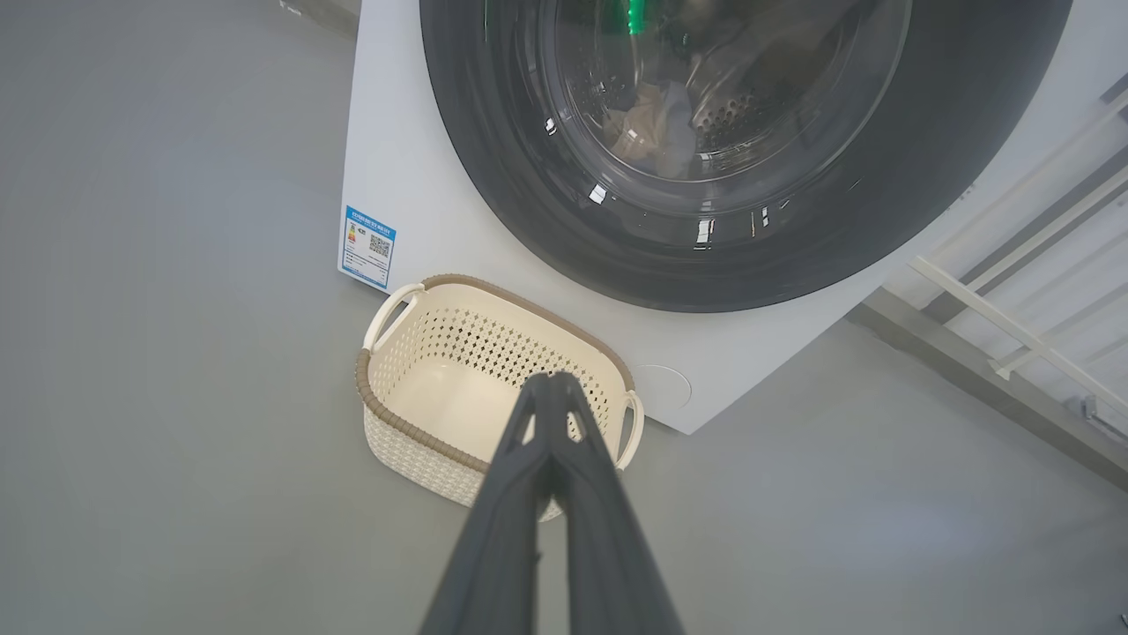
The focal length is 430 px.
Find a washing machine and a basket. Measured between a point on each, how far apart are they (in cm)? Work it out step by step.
Washing machine: pixel (589, 138), depth ~ 43.3 cm
Basket: pixel (471, 338), depth ~ 56.4 cm
Gap in the image plane ~ 25.5 cm
Depth gap = 56.4 - 43.3 = 13.1 cm
Distance = sqrt(gap in the image plane**2 + depth gap**2) = sqrt(25.5**2 + 13.1**2) = 28.7 cm
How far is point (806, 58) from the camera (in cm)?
34.9
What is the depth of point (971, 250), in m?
1.082
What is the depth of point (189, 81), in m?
0.689
